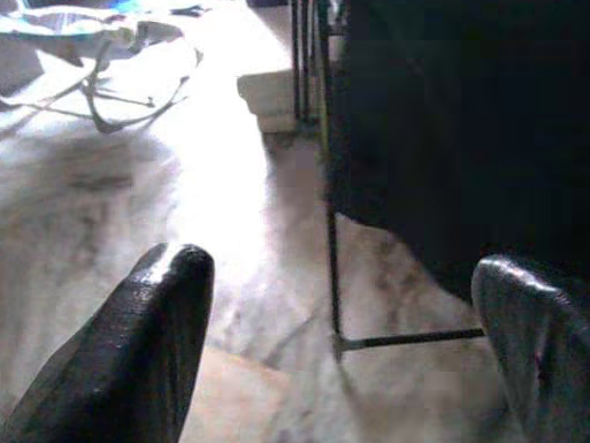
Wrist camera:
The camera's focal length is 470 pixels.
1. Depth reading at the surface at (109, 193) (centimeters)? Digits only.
114.7
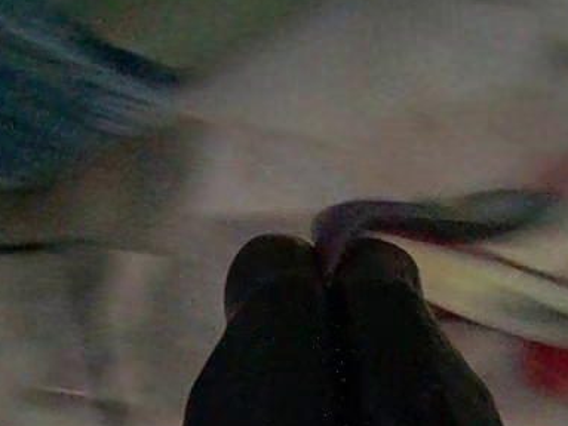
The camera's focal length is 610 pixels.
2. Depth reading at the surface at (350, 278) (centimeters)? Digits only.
7.6
